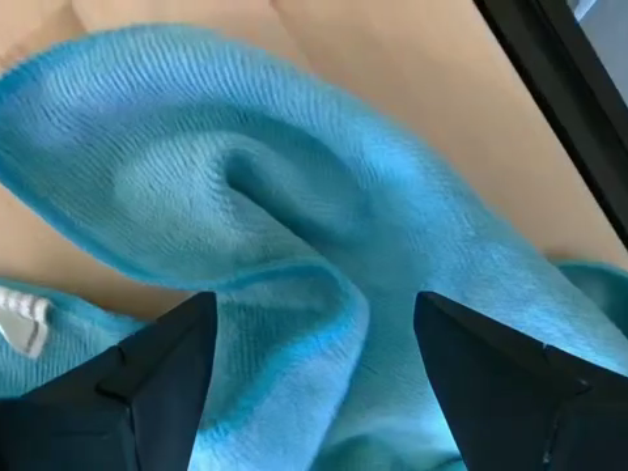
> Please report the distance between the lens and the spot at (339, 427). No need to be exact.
Approximately 138 millimetres.
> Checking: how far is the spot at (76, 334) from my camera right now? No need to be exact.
Approximately 136 millimetres.
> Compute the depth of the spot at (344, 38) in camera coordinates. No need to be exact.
Approximately 132 millimetres.
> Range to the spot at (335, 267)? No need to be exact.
Approximately 127 millimetres.
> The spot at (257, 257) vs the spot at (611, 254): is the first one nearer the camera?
Yep.
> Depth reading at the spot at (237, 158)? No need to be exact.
Approximately 122 millimetres.
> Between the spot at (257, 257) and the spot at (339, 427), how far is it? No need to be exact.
Approximately 63 millimetres.
